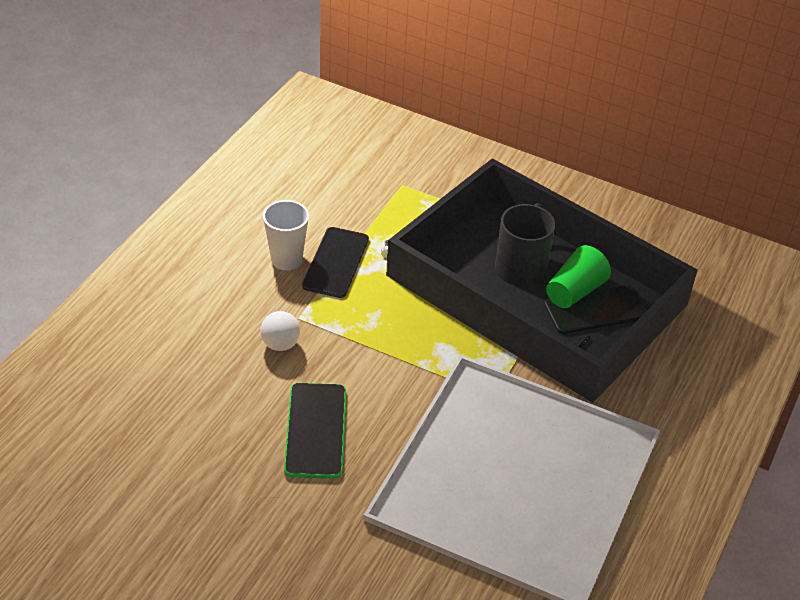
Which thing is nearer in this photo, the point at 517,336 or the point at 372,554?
the point at 372,554

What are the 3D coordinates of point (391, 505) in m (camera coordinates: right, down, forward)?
(-0.011, 0.267, 1.710)

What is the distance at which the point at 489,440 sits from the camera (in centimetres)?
179.3

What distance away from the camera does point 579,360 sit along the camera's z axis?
182.2cm

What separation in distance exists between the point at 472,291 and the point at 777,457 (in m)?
1.018

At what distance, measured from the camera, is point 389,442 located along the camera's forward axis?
1.789 m

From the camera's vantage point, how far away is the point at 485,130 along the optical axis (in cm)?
238.2

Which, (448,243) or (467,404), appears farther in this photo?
(448,243)

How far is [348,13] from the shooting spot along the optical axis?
236.3 cm

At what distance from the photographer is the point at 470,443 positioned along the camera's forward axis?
1788 millimetres

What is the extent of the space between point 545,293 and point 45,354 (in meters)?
0.741

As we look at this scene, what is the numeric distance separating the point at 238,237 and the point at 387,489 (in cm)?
53.5

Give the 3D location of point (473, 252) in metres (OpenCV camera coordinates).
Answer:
(0.115, -0.074, 2.054)

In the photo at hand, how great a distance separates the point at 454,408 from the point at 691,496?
1.116 ft

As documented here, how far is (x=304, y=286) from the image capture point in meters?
1.978

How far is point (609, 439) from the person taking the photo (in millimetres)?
1804

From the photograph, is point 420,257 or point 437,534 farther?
point 420,257
